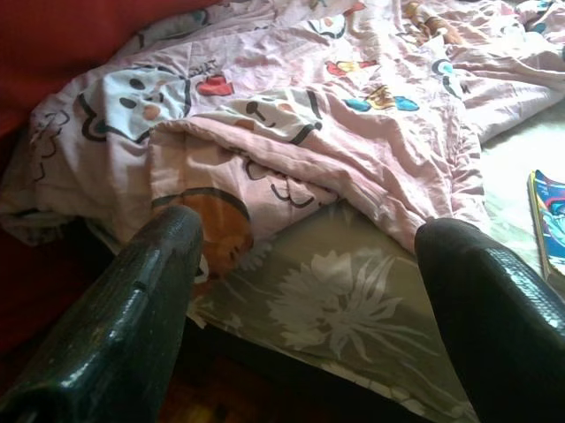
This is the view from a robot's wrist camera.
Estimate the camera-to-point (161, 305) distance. 6.8 centimeters
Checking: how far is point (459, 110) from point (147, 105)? 48.0 centimeters
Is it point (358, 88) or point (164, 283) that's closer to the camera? Point (164, 283)
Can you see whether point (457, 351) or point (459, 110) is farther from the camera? Point (459, 110)
